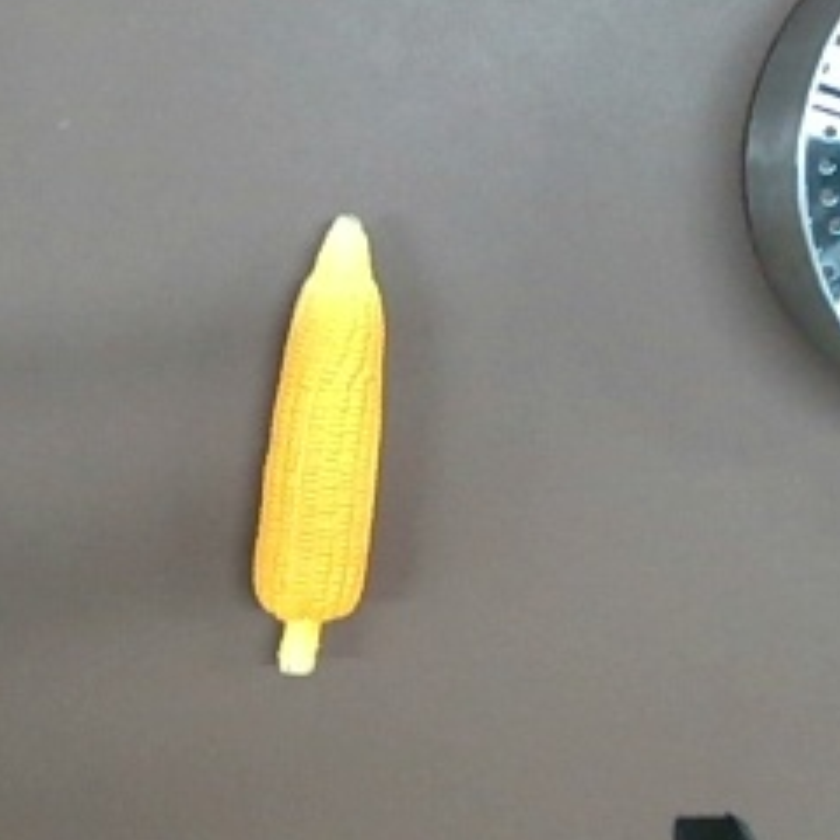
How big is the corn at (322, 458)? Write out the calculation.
Real size ≈ 21.1 cm
Edge pixels: (298, 675), (349, 219)
Apparent size = sqrt((349 - 298)^2 + (675 - 219)^2) = 459 px
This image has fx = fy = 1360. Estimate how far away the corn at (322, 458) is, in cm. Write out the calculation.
Distance from the camera = focal length * real size / apparent size = 1360 * 21.1 / 459 = 62.5 cm
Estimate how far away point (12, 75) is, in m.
0.601
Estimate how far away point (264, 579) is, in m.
0.607
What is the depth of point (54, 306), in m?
0.618
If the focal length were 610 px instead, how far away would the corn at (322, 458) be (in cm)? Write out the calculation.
Distance from the camera = focal length * real size / apparent size = 610 * 21.1 / 459 = 28.0 cm
